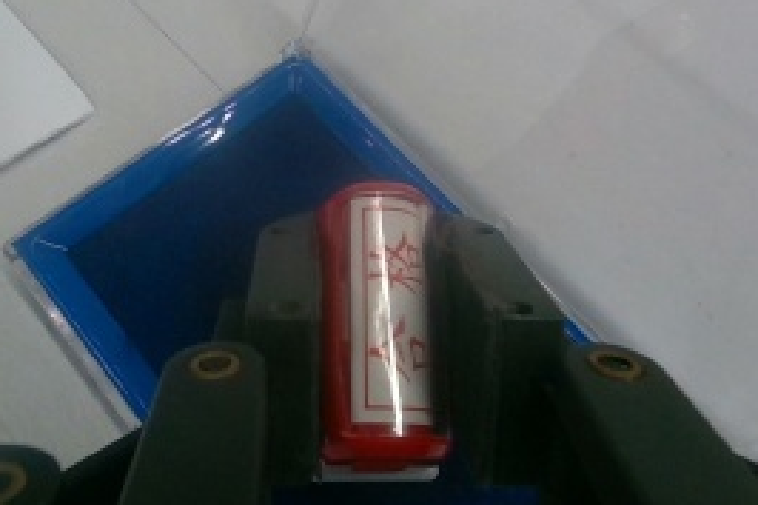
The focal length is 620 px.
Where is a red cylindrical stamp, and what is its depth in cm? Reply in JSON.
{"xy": [377, 360], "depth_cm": 8.6}
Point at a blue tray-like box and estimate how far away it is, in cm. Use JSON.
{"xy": [135, 261], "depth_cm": 13.6}
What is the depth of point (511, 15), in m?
0.189
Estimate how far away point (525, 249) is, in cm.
15.9
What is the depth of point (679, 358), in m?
0.150
